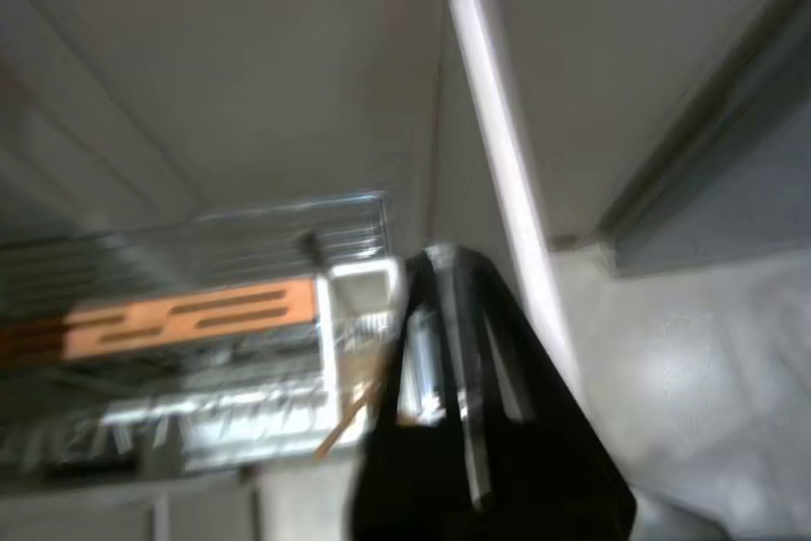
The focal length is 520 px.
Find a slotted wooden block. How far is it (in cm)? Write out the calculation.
Location: (133, 326)
Edges: (126, 302), (133, 349)
Size in the image = √((133 − 126)² + (349 − 302)²) = 48 px
Physical size ≈ 4.9 cm
Distance = focal length × physical size / size in the image = 520 × 4.9 / 48 = 53.1 cm
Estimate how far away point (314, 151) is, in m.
0.633
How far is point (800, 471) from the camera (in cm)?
97.9
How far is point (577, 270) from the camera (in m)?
1.094
